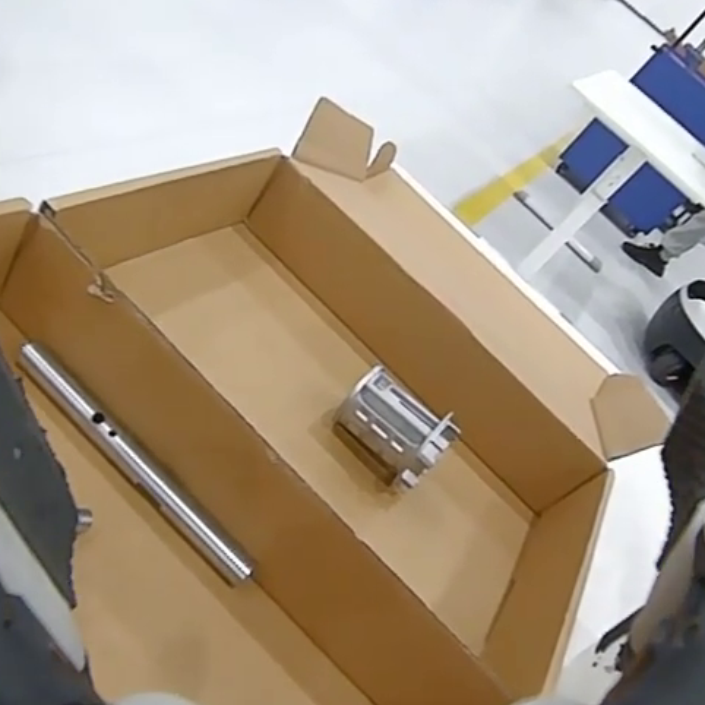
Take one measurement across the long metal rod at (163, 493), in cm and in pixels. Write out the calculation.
True size ≈ 15.1 cm
Edges: (22, 348), (246, 579)
Apparent size = √((246 - 22)² + (579 - 348)²) = 322 px
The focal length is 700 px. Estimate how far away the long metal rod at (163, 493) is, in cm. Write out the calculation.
Distance from the camera = focal length × true size / apparent size = 700 × 15.1 / 322 = 32.8 cm
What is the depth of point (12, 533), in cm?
8.4
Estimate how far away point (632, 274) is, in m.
3.14
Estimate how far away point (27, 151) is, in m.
1.46
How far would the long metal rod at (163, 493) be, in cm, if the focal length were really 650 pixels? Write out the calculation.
Distance from the camera = focal length × true size / apparent size = 650 × 15.1 / 322 = 30.5 cm
